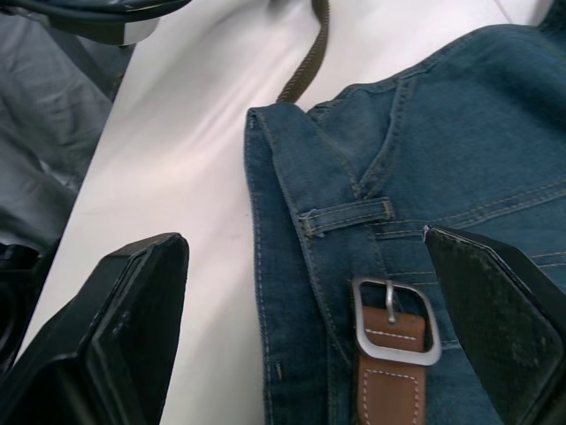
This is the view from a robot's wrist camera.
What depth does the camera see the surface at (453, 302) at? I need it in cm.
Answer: About 9 cm
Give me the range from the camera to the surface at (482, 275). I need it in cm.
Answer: About 7 cm
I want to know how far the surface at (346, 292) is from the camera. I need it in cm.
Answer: About 17 cm
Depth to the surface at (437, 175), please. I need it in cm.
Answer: About 22 cm
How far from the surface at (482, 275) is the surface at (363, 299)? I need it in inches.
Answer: About 4 in
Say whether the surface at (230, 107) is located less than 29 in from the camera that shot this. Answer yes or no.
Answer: Yes
